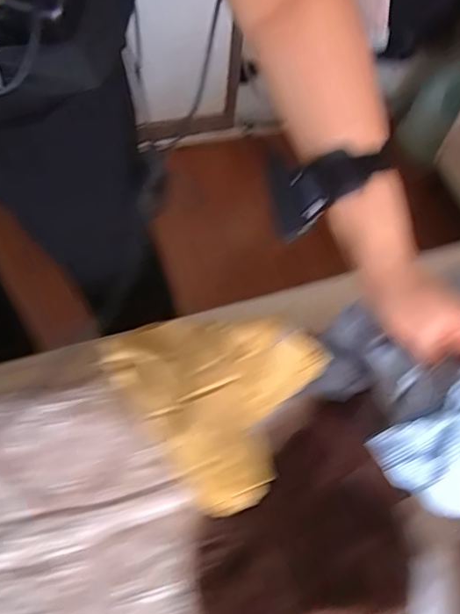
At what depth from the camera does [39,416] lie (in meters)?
0.527

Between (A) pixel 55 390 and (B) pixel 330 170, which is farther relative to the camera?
(A) pixel 55 390

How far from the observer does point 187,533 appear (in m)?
0.483

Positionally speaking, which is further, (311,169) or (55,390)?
(55,390)

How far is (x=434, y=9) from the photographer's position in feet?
4.561

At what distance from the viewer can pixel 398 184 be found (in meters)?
0.369

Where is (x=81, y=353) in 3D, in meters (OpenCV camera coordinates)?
(-0.167, 0.052, 0.569)

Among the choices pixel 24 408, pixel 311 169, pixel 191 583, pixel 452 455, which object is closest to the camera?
pixel 452 455

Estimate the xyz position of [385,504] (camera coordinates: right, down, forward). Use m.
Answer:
(0.153, 0.194, 0.488)

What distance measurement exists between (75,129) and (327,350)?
35.0 cm

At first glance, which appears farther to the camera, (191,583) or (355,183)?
(191,583)

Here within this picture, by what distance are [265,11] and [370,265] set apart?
0.675 feet

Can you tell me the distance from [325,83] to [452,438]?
27.4cm

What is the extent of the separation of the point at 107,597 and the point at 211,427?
175 millimetres

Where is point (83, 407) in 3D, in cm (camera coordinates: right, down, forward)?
(-15.4, 10.6, 53.5)

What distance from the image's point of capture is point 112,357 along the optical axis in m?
0.569

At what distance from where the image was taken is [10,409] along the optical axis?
524mm

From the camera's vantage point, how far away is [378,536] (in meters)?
0.467

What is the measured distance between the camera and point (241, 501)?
1.540ft

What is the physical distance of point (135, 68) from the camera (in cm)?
55.6

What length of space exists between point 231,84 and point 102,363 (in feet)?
3.557

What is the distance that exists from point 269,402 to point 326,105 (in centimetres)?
29.0

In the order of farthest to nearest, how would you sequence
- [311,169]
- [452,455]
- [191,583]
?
[191,583]
[311,169]
[452,455]
